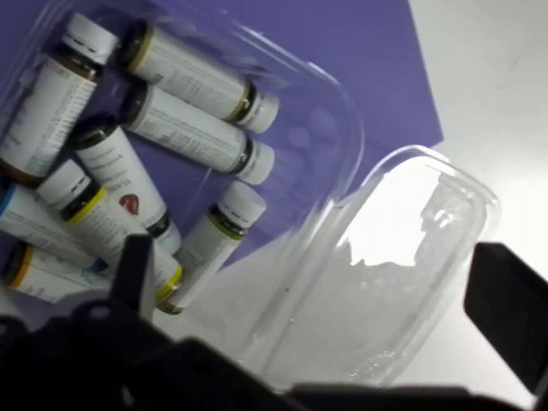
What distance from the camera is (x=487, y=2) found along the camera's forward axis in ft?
1.11

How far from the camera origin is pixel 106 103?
0.27 m

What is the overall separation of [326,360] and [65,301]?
7.44 inches

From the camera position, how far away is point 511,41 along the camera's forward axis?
0.36 meters

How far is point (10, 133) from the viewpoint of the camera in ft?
0.79

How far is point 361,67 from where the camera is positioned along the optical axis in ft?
1.06

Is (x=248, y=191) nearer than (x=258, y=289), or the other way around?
(x=248, y=191)

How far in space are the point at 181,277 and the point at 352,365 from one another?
0.18 m

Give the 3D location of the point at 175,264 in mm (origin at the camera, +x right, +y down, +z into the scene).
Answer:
(-47, 28, 277)

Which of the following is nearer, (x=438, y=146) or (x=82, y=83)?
(x=82, y=83)

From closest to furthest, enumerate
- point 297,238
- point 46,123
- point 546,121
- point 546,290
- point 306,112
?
point 546,290
point 46,123
point 306,112
point 297,238
point 546,121

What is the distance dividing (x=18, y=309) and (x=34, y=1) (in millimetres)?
158

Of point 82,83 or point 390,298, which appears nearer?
point 82,83

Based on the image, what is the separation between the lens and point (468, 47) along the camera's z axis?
34.5cm

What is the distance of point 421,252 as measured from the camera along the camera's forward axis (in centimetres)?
39.6

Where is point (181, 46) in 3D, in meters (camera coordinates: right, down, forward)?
(-0.042, -0.071, 0.258)

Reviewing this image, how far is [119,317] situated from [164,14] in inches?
7.72

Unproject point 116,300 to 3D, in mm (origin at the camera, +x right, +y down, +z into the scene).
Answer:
(-33, 20, 120)

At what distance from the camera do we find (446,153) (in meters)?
0.37

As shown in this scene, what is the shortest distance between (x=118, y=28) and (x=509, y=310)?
0.666 feet

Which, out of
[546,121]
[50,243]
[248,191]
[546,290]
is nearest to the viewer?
[546,290]

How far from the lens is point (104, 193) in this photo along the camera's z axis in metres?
0.26

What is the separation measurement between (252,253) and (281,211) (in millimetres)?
30
